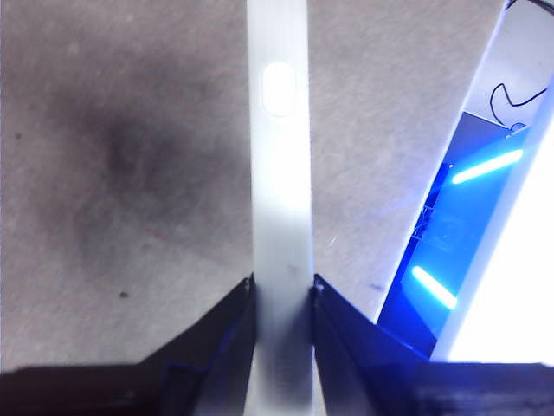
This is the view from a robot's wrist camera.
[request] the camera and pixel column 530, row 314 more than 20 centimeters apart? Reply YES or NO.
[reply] YES.
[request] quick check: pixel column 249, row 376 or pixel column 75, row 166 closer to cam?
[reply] Closer: pixel column 249, row 376
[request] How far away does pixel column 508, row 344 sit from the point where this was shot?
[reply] I'd estimate 24 centimeters.
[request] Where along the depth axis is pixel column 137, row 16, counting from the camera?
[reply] The camera is 25 centimeters from pixel column 137, row 16.
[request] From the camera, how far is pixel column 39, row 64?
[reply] Its depth is about 25 centimeters.
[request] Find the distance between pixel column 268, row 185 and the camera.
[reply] About 11 centimeters from the camera.
